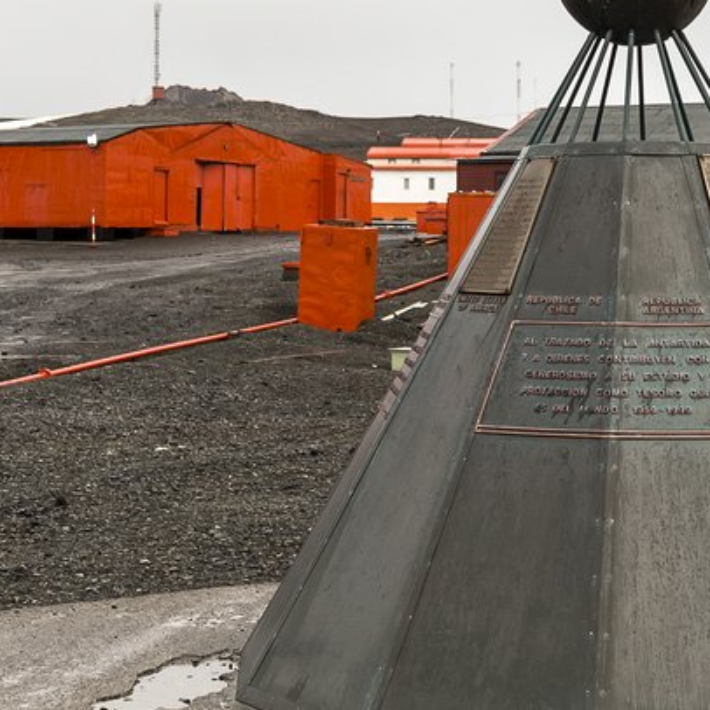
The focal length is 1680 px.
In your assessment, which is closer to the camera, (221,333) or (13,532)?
(13,532)

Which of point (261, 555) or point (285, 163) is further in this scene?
point (285, 163)

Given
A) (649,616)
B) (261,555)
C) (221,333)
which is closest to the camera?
(649,616)

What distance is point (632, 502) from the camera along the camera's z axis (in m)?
5.75

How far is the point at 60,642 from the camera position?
7.68m

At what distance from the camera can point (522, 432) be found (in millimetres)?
6028

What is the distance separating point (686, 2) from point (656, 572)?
221 cm

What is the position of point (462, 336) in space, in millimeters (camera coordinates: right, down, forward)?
(411, -67, 6453)

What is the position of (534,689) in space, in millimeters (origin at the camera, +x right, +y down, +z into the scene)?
(606, 1131, 5596)

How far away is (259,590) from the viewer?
871 cm

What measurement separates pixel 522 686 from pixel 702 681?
0.61m

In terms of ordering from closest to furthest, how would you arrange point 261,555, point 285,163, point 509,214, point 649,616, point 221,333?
point 649,616
point 509,214
point 261,555
point 221,333
point 285,163

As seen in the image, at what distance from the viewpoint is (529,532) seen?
5.82 meters

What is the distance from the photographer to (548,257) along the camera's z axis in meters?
6.34

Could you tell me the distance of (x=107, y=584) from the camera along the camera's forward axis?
9.03 meters

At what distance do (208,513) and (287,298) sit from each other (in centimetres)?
1553

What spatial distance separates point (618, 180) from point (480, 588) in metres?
1.65

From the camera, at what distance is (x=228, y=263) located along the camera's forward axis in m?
34.8

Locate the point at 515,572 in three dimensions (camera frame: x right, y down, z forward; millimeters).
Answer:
(553, 751, 5762)

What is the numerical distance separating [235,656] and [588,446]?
7.13 ft

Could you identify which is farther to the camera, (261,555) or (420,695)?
(261,555)

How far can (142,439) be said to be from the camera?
14568 millimetres

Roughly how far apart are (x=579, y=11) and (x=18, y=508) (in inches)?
247
